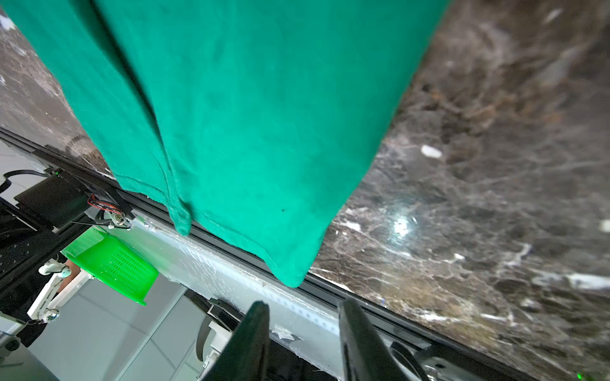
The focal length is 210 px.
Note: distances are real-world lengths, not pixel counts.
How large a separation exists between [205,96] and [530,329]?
0.201m

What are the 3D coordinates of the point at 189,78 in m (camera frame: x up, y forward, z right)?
(0.044, 0.091, -0.049)

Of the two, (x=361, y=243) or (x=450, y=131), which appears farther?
(x=361, y=243)

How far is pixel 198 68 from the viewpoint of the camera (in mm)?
86

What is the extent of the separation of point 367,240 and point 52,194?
1.466 feet

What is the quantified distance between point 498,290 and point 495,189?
0.210 feet

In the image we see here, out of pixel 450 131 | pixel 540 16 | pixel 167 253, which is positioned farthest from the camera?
pixel 167 253

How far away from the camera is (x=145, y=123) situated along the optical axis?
12.8 cm

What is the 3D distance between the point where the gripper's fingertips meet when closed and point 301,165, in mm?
61

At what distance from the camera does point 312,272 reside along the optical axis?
19.3 centimetres

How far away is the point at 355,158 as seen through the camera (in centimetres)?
8.6

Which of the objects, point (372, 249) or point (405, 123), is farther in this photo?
point (372, 249)

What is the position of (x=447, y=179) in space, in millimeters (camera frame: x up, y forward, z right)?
(4, 81, 54)

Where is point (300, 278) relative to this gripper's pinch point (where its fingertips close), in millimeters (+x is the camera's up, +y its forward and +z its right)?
(-18, 81, -3)

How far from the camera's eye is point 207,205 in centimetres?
17.0

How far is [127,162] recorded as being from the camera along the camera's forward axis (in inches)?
7.31

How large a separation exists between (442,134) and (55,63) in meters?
0.216

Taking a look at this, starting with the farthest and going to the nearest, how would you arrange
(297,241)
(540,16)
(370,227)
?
(297,241) → (370,227) → (540,16)

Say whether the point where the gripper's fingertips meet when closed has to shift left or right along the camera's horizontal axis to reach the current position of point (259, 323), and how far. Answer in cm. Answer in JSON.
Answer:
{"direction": "left", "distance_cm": 1.8}

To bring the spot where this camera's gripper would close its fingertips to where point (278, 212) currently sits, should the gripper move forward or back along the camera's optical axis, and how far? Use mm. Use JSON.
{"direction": "forward", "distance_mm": 40}

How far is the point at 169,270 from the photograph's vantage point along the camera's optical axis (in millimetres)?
613

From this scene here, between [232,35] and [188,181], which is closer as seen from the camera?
[232,35]

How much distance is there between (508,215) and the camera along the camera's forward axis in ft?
0.262

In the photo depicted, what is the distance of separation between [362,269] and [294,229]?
0.057 meters

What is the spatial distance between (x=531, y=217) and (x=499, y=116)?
4.1cm

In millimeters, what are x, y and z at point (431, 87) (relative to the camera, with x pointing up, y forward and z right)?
(29, 65, 39)

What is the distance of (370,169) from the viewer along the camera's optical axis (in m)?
0.093
